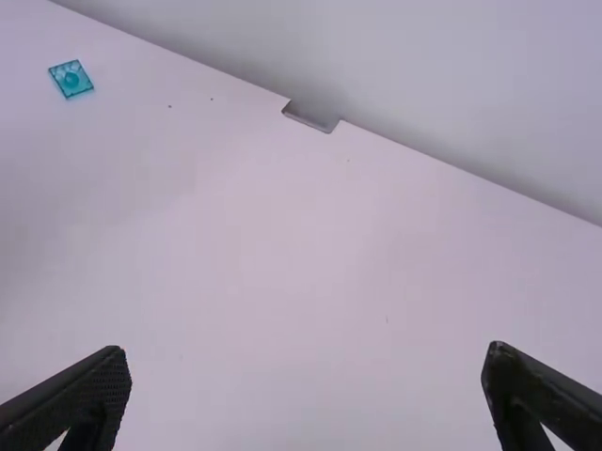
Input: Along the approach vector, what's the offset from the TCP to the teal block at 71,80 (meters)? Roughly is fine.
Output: ~0.36 m
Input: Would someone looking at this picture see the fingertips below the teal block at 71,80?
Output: Yes
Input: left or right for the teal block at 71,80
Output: Left
